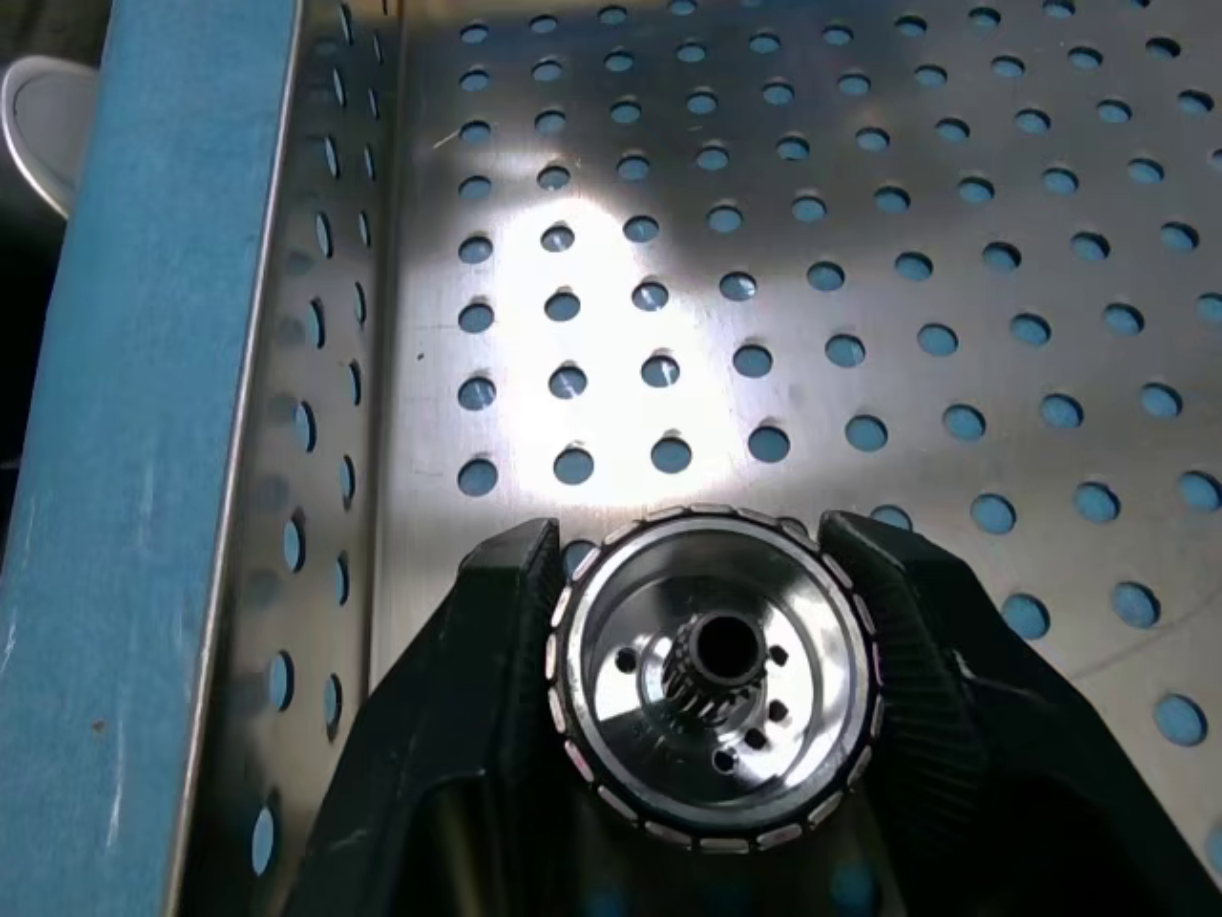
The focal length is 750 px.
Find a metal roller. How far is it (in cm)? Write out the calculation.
Location: (716, 671)
Endpoints: (714, 509), (714, 849)
Size in pixels = 849 - 509 = 340 px
Real size ≈ 3.5 cm
Depth = focal length * real size / size in pixels = 750 * 3.5 / 340 = 7.7 cm
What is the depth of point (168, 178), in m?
0.118
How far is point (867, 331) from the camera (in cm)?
13.0
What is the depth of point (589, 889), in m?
0.090
